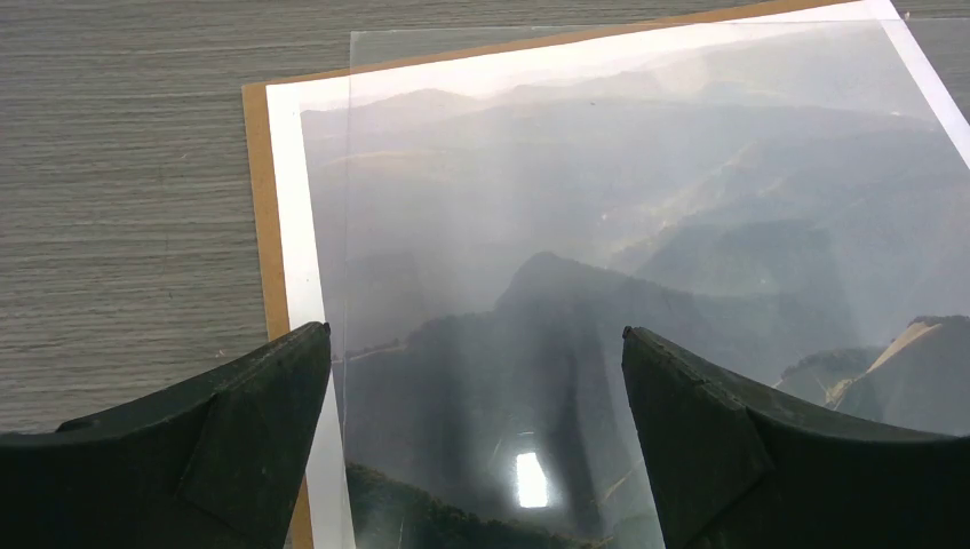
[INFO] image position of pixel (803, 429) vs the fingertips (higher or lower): lower
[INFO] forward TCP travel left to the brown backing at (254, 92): 4.5 inches
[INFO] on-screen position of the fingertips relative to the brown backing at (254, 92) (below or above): below
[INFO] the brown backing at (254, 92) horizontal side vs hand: left
